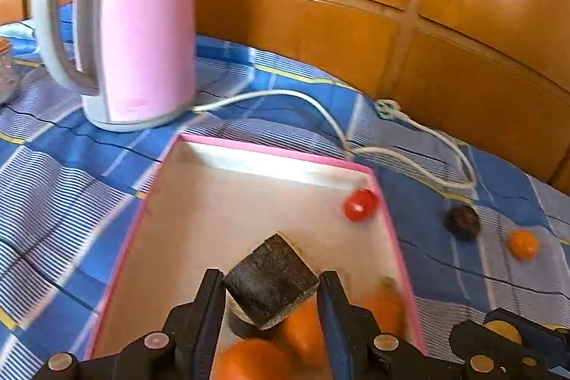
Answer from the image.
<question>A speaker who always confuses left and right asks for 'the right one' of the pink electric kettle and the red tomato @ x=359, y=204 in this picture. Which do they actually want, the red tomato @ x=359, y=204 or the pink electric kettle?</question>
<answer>the pink electric kettle</answer>
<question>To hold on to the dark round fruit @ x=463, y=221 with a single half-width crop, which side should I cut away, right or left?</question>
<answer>left</answer>
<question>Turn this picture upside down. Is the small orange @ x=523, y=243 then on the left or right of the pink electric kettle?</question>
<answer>left</answer>
